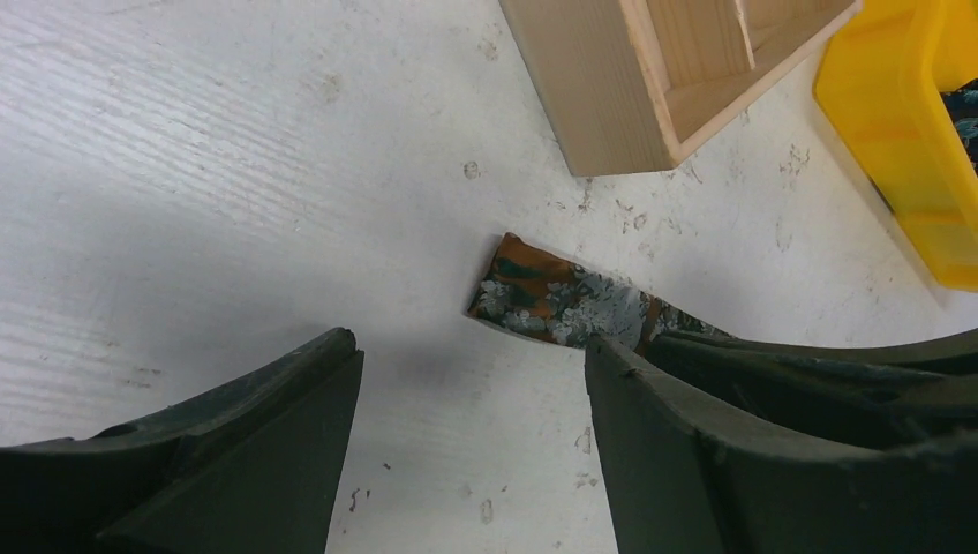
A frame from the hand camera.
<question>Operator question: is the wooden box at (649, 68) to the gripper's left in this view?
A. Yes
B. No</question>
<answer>B.</answer>
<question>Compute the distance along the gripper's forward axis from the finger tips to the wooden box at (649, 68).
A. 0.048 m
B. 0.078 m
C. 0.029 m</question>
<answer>B.</answer>
